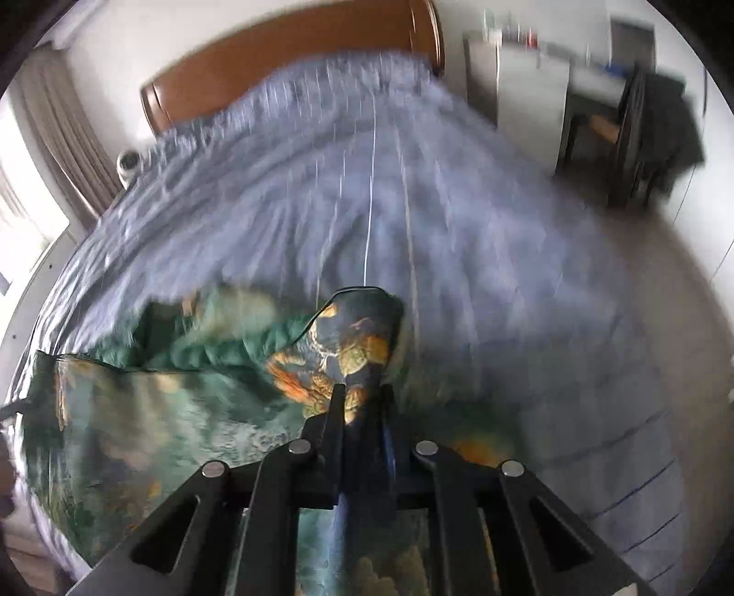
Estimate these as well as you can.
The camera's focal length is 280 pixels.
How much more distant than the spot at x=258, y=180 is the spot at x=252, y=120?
278 mm
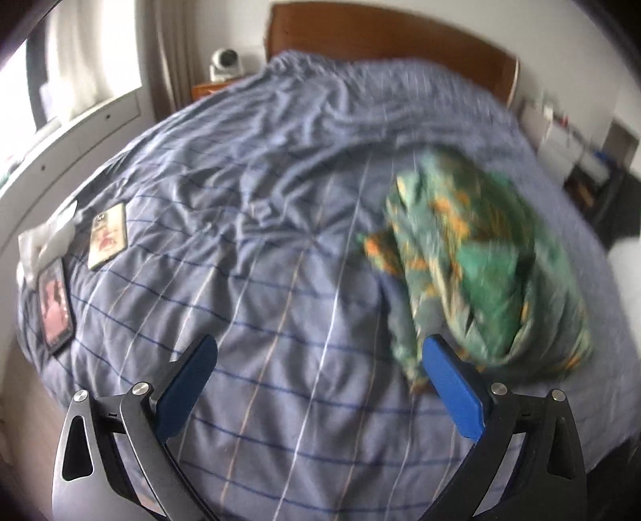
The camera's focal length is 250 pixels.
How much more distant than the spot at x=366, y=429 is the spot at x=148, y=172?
194 mm
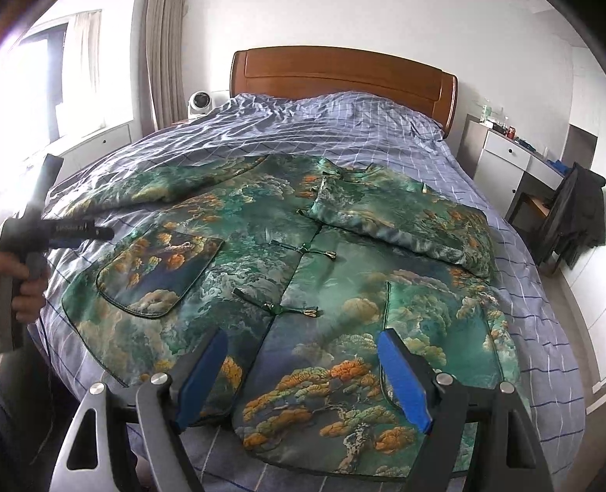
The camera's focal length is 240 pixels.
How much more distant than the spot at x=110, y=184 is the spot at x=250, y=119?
753 mm
